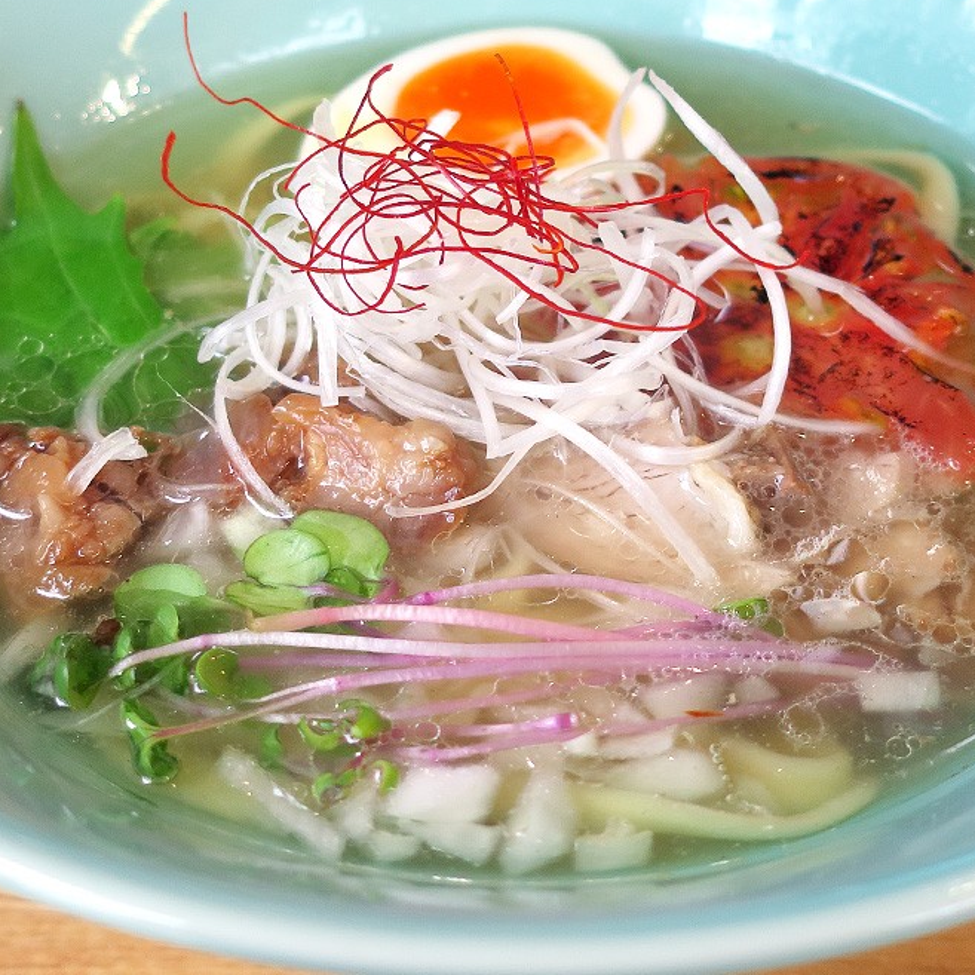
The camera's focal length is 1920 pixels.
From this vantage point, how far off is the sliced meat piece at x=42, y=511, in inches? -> Approx. 8.9 inches.
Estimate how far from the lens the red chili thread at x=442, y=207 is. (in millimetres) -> Approx. 244 millimetres.
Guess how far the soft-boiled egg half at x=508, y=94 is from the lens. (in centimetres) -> Approx. 29.4 centimetres.
